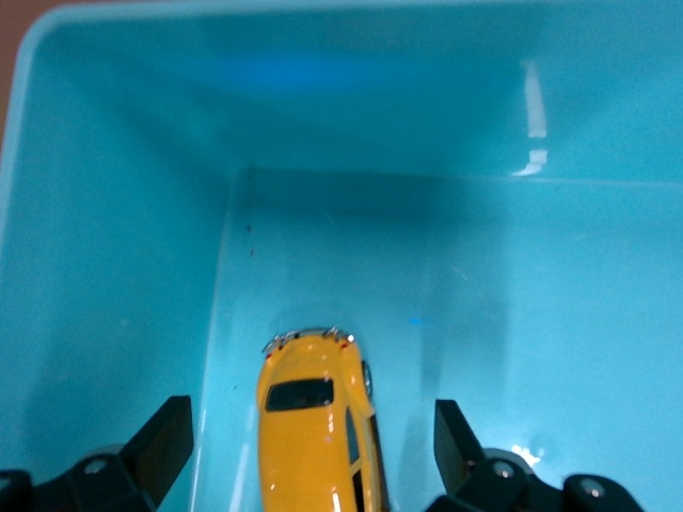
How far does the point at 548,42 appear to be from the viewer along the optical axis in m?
0.109

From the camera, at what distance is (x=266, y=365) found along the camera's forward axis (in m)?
0.164

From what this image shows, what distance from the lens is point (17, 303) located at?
107mm

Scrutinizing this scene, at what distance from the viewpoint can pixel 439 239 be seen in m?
0.182

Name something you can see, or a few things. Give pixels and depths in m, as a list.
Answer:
- car (317, 424): 0.143 m

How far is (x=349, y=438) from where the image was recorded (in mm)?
145

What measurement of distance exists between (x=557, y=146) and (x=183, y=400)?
0.166 m

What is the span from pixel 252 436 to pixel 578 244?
0.165 m

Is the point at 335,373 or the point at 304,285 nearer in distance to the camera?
the point at 335,373

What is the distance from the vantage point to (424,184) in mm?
186

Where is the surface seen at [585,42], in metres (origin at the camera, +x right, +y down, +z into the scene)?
(0.064, -0.057, 0.108)

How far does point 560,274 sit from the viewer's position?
171 mm

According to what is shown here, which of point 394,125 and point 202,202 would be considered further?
point 202,202

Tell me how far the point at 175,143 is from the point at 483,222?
0.437ft

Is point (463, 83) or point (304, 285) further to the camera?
point (304, 285)

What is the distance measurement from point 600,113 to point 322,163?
0.111 m

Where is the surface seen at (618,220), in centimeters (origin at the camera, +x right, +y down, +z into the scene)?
(11.3, -1.5, 16.9)

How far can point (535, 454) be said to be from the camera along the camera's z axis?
16.4 centimetres
